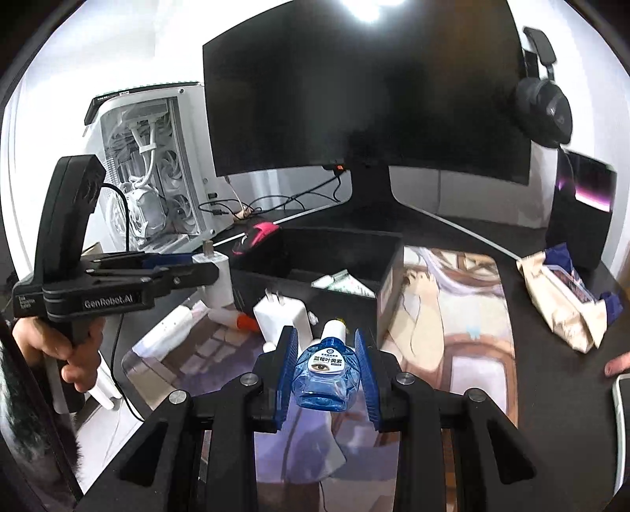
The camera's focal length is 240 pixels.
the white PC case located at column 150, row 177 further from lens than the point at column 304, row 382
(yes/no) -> yes
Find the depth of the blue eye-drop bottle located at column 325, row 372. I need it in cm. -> 9.6 centimeters
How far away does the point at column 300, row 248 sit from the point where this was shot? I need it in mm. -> 337 millimeters
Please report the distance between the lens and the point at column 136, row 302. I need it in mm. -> 113 millimeters
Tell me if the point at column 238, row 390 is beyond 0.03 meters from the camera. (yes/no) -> yes
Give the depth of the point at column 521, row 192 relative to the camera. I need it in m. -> 0.398 meters
